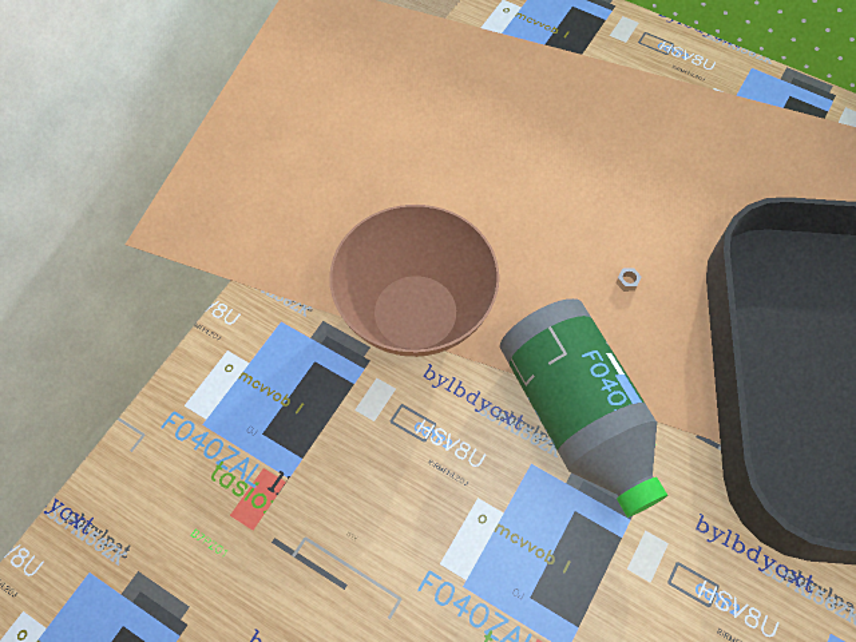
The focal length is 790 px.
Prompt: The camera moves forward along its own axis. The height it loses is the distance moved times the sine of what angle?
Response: 64 deg.

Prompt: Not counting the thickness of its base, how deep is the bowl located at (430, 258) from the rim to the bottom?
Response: 57 millimeters.

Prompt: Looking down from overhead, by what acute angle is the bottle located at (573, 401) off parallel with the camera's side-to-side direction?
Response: 65 deg.

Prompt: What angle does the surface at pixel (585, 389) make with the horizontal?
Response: 13 deg.

